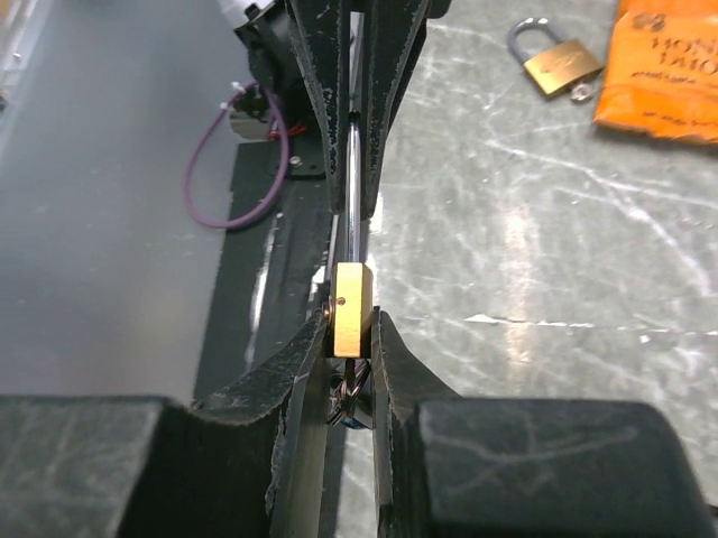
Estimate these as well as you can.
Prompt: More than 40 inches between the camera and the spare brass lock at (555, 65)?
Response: no

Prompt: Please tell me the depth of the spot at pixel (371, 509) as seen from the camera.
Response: 14.6 inches

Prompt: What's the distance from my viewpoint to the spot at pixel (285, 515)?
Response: 2.8 inches

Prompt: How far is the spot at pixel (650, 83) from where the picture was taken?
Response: 17.3 inches

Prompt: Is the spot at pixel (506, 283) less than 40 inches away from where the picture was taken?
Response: yes

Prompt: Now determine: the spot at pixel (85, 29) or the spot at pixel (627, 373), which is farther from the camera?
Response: the spot at pixel (85, 29)

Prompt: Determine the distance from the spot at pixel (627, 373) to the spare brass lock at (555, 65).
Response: 13.0 inches

